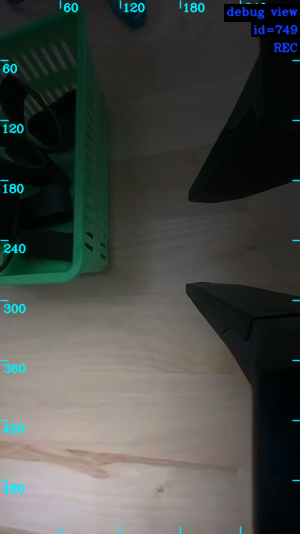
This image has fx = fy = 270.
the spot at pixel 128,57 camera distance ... 7.9 in
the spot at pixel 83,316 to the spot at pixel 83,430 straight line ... 2.7 in
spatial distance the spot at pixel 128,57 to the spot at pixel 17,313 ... 8.1 in
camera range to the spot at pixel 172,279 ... 6.5 in
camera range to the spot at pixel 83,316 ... 6.9 in
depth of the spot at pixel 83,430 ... 6.5 in
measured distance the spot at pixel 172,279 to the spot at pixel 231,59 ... 6.0 in
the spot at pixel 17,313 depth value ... 7.5 in
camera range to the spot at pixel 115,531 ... 5.9 in
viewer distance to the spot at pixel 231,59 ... 7.0 in
